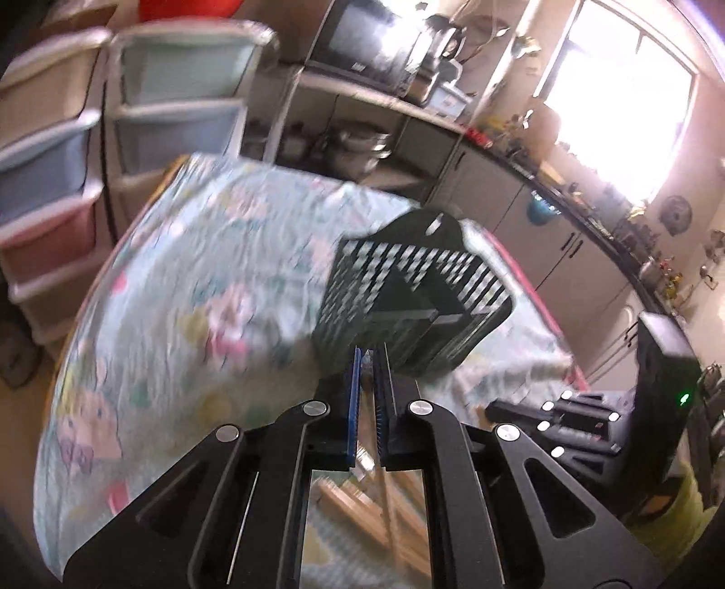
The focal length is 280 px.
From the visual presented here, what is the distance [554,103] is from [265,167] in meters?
2.10

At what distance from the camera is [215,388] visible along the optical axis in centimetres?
20.2

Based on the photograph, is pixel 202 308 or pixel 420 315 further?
pixel 202 308

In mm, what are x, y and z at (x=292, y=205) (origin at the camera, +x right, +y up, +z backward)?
(-117, 144, -454)

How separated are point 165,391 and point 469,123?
6.463 feet

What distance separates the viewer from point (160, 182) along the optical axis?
36.8cm

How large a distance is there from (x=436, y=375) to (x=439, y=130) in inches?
60.29

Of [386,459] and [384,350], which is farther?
[384,350]

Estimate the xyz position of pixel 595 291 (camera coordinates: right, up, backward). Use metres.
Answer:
(1.301, -0.012, -1.152)

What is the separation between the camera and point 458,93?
1.07m

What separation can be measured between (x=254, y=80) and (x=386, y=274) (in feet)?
2.00

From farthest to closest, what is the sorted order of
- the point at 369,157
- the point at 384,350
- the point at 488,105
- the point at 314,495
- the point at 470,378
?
the point at 488,105 → the point at 369,157 → the point at 470,378 → the point at 314,495 → the point at 384,350

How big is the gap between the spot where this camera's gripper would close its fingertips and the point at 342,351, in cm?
8.9

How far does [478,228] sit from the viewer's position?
72.3 cm

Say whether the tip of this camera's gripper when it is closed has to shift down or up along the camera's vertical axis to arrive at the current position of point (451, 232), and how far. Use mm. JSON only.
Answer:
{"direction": "up", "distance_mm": 89}

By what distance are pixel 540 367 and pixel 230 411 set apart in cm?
43.3

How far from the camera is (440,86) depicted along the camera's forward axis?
0.96 m

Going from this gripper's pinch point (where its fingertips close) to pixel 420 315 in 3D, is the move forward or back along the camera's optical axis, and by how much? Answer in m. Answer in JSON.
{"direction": "forward", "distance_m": 0.072}

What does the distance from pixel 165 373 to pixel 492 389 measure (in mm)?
360

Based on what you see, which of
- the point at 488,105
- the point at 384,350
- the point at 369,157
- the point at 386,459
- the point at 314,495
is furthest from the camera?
the point at 488,105

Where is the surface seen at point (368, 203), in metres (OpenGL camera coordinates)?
(0.013, 0.176, -0.557)

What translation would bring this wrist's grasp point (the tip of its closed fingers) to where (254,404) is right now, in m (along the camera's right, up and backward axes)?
(-0.089, -0.061, -0.076)

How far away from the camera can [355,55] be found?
1.831 ft

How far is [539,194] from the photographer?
3.889 feet

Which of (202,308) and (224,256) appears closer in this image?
(202,308)

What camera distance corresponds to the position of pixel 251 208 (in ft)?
1.33

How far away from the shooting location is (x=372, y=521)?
0.545 ft
